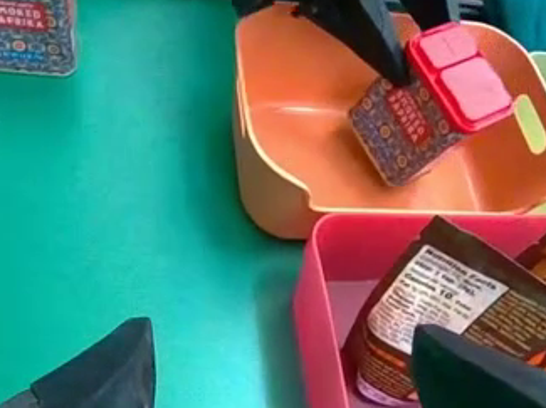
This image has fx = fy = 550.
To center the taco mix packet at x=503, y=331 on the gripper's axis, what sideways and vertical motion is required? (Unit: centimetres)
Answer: Right 10.7 cm; down 6.4 cm.
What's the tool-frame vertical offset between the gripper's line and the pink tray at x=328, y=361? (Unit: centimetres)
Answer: Down 8.3 cm.
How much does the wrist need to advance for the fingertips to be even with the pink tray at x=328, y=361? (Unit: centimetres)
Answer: 12.6 cm.
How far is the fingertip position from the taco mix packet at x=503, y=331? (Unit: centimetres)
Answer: 17.3 cm.
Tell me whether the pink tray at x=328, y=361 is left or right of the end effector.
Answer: Right.
